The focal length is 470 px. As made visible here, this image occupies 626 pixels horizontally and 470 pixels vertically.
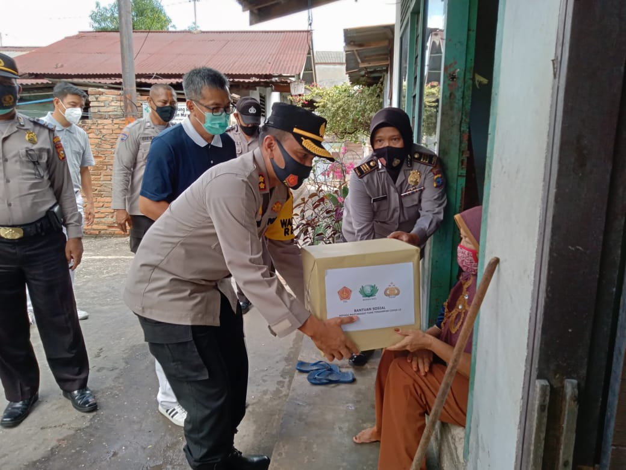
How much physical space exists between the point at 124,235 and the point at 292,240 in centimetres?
646

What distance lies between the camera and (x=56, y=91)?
13.8 ft

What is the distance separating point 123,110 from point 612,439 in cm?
803

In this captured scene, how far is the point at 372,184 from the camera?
2.77 metres

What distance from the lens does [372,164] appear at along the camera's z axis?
277cm

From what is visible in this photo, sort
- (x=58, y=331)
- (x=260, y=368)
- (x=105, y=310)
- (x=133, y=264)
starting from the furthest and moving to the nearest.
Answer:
(x=105, y=310)
(x=260, y=368)
(x=58, y=331)
(x=133, y=264)

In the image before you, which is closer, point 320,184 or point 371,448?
point 371,448

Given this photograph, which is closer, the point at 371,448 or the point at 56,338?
the point at 371,448

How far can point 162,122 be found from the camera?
132 inches

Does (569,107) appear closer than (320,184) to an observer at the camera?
Yes

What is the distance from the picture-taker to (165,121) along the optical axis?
11.1 feet

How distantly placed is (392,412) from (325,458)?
553 millimetres

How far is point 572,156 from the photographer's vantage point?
0.91 m

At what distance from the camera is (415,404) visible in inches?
73.0

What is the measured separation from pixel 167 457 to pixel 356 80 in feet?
34.9

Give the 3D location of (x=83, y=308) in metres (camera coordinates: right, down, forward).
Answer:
(-2.17, 0.69, 4.48)

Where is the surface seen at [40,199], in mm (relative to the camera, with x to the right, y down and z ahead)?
(-1527, -197, 2643)

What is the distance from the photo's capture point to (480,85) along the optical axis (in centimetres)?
270

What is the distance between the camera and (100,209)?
7816 millimetres

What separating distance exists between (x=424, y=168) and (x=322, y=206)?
1.96 metres

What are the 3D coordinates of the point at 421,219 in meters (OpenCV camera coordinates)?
(0.60, -0.09, 2.62)

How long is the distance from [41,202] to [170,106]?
3.77 ft

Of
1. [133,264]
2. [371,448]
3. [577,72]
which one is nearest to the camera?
[577,72]
